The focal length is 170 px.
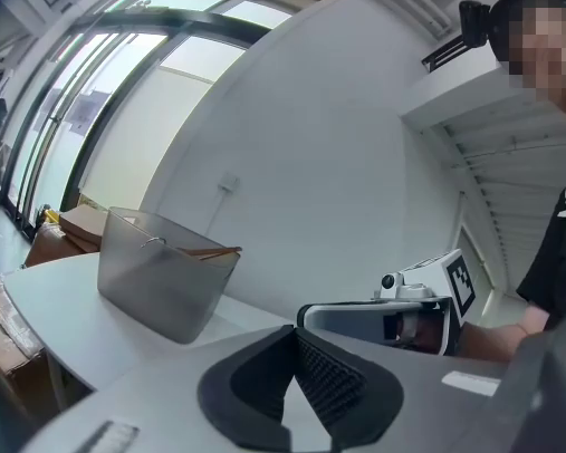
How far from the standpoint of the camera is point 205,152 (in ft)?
2.764

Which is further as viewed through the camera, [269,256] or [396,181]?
[396,181]

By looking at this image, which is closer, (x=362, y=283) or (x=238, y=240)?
(x=238, y=240)

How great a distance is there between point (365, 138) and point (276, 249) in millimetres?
935

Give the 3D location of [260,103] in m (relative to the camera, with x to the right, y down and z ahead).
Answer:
(-0.136, -0.723, 0.887)

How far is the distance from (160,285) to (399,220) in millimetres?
1362

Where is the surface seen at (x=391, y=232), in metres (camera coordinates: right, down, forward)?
(0.763, 0.029, 1.059)

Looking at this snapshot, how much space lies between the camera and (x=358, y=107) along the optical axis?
1000 mm

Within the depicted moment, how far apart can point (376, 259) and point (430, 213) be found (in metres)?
0.722

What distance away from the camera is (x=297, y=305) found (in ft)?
3.059

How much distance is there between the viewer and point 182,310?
1.095 feet

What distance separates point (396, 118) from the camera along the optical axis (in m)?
1.066

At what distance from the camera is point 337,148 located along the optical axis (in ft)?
3.192

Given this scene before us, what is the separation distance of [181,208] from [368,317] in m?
0.948

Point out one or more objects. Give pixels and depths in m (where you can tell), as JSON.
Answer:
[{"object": "hanger", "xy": [210, 253]}, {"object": "container", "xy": [160, 275], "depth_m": 0.329}]

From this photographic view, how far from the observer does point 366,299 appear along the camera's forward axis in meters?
1.022

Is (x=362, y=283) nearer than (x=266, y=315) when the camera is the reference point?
No

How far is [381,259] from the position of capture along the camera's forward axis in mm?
1045
